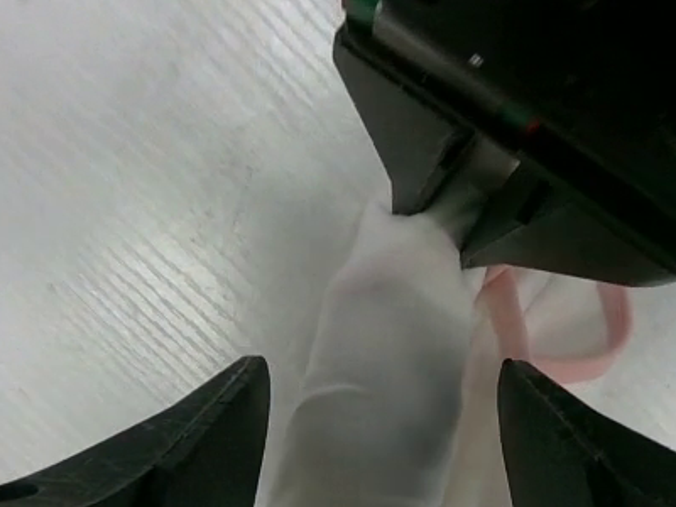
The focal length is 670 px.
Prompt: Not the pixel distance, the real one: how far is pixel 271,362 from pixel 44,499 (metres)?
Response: Close to 0.109 metres.

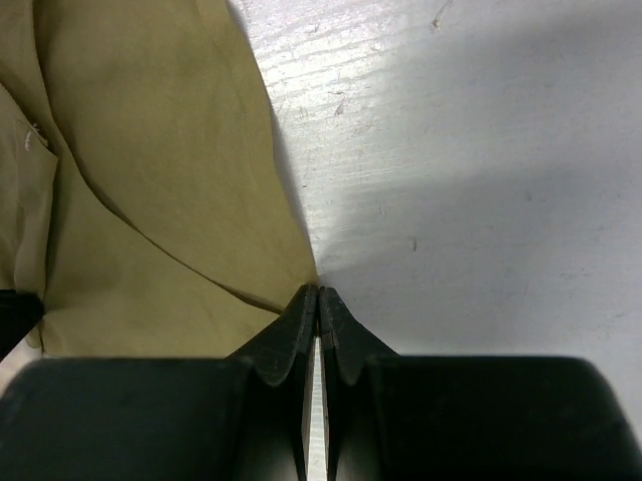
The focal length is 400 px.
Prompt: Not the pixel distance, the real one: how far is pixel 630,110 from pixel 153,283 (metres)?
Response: Close to 0.173 metres.

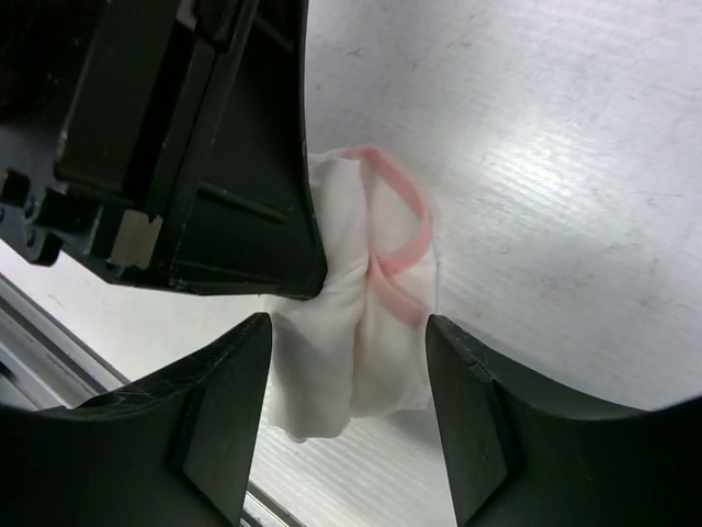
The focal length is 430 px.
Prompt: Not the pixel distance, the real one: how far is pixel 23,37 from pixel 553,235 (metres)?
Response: Close to 0.148 metres.

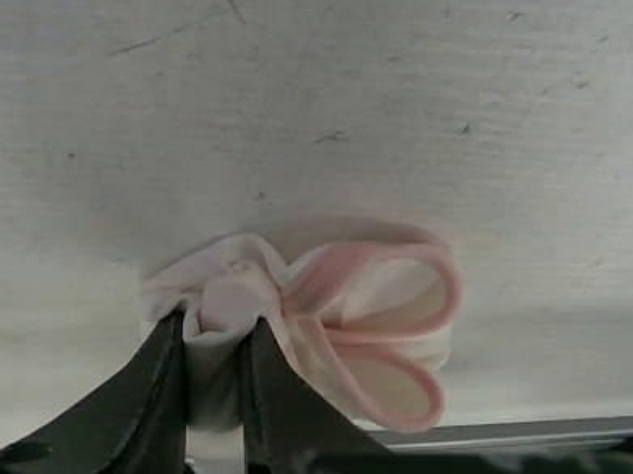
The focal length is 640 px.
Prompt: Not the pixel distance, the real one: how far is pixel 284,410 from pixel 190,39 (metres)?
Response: Close to 0.055 metres.

